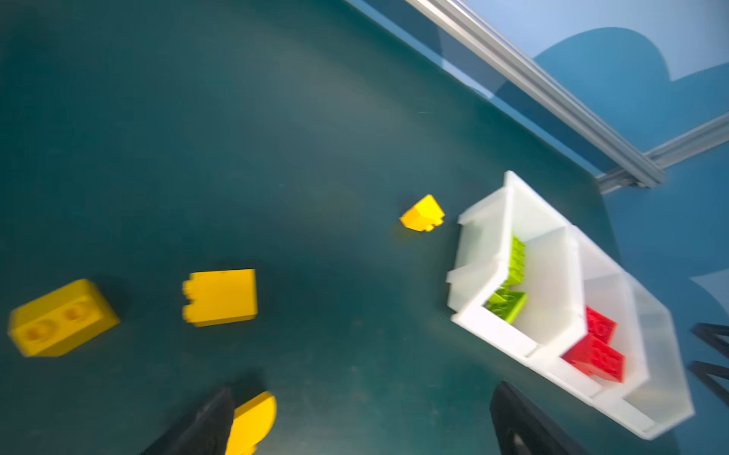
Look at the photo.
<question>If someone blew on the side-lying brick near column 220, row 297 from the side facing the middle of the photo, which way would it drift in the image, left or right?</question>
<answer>left</answer>
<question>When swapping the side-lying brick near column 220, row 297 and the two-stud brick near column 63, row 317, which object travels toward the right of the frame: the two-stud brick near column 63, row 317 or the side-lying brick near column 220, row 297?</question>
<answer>the two-stud brick</answer>
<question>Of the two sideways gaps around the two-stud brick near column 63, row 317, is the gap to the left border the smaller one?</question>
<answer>yes</answer>
